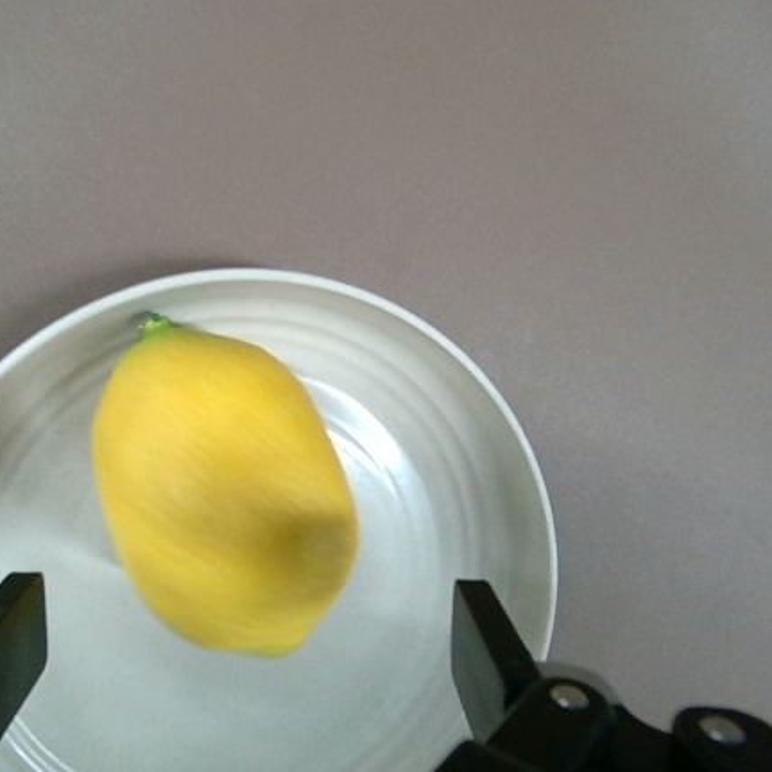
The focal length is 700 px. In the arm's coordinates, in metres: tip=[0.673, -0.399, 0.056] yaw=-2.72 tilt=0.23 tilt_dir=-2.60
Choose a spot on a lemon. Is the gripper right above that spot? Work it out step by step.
Lemon: at (223, 486)
Where the gripper would land: (250, 612)
Offset right in the image ≈ -0.007 m
Offset up in the image ≈ 0.034 m
Image right, in the arm's axes = (cos(yaw), sin(yaw)) = (cos(-2.72), sin(-2.72)) = (-0.912, -0.409)
Image up, in the arm's axes = (-sin(yaw), cos(yaw)) = (0.409, -0.912)
Move = offset right · image right + offset up · image up = -0.007 · (-0.912, -0.409) + 0.034 · (0.409, -0.912) = (0.020, -0.028) m
New position = tip + move = (0.673, -0.399) + (0.020, -0.028) = (0.693, -0.427) m
Length of the move = √(0.020² + (-0.028)²) = 0.034 m
Lined up (within 0.02 m)? 0.034 ≥ 0.02, so no
